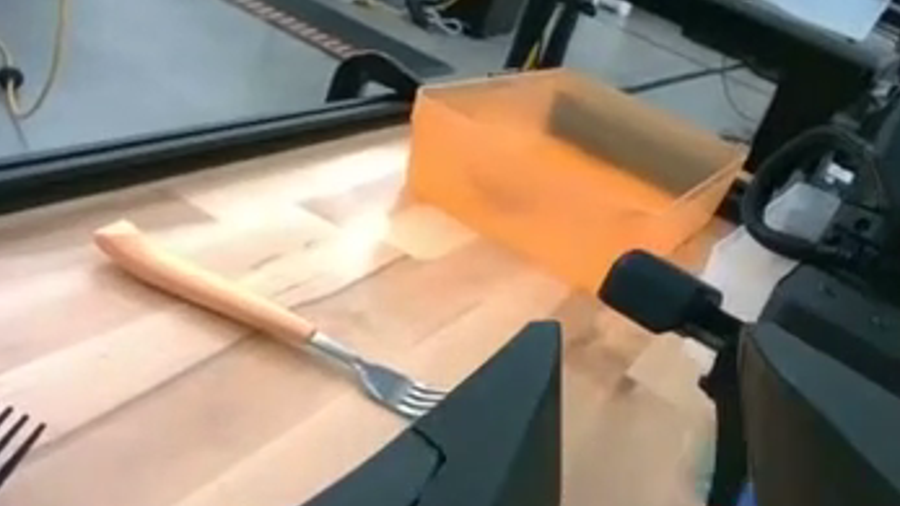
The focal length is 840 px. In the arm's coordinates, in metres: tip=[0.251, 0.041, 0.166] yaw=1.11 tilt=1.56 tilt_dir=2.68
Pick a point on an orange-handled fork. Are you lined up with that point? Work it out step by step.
Orange-handled fork: pixel (123, 242)
Spot straight below the gripper: below the image
Gap right in the image ~ -0.171 m
Gap up in the image ~ 0.254 m
Image right, in the arm's axes = (cos(yaw), sin(yaw)) = (cos(1.11), sin(1.11)) = (0.445, 0.896)
Image up, in the arm's axes = (-sin(yaw), cos(yaw)) = (-0.896, 0.445)
Move = gap right * image right + gap up * image up = -0.171 * (0.445, 0.896) + 0.254 * (-0.896, 0.445) = (-0.304, -0.040) m
Target = tip + move = (0.251, 0.041) + (-0.304, -0.040) = (-0.053, 0.001) m
Length of the move = sqrt((-0.304)**2 + (-0.040)**2) = 0.307 m
Lined up (within 0.02 m)? 0.307 >= 0.02, so no
